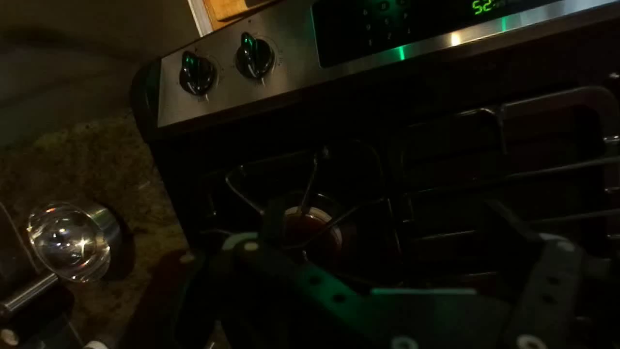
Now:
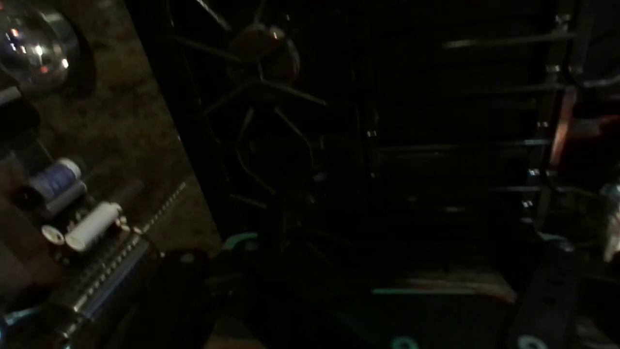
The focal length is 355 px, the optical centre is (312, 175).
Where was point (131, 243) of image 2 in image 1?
out of view
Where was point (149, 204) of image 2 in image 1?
out of view
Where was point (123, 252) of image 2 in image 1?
out of view
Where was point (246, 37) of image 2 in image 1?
[288, 222]
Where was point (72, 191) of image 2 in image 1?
out of view
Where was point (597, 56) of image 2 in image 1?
out of view
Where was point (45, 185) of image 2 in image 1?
out of view
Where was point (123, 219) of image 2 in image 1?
out of view
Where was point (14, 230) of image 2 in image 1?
out of view
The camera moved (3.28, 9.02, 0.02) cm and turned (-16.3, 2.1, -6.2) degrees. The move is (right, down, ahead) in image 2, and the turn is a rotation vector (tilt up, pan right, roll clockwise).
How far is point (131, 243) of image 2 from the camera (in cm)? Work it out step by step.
Same point in image 1: out of view, so can't triangulate
Estimated depth ≈ 72.2 cm
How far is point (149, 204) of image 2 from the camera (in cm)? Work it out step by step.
Same point in image 1: out of view, so can't triangulate
Estimated depth ≈ 66.6 cm
